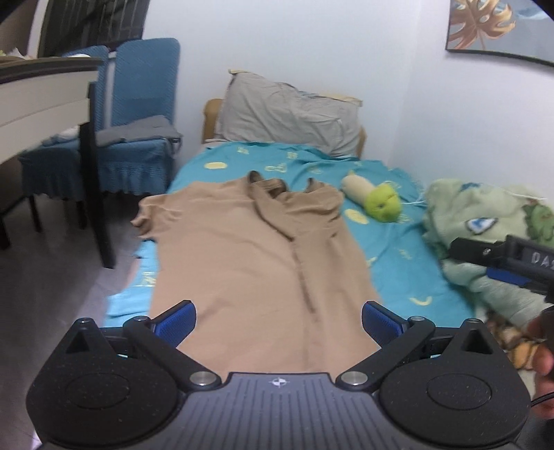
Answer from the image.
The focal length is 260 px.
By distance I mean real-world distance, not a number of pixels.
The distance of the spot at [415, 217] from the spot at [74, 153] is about 52 in.
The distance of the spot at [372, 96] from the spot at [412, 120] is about 11 in.
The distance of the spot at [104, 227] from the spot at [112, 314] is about 26 in.
